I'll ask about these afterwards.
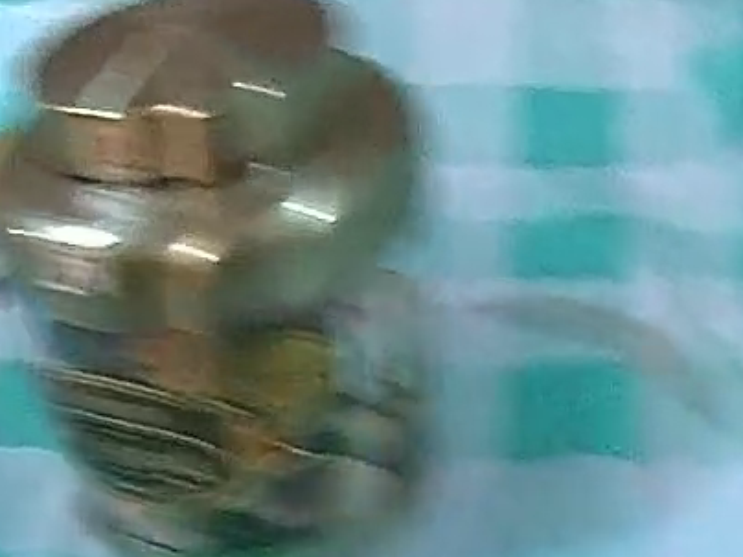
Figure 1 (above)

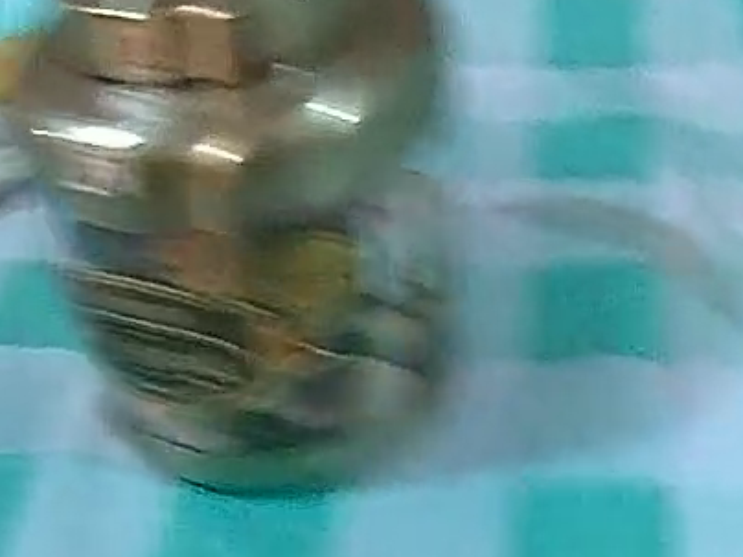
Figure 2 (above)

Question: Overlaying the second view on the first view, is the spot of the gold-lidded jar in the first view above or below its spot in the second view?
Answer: below

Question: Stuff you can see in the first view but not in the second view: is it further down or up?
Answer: up

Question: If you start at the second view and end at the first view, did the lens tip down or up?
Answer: up

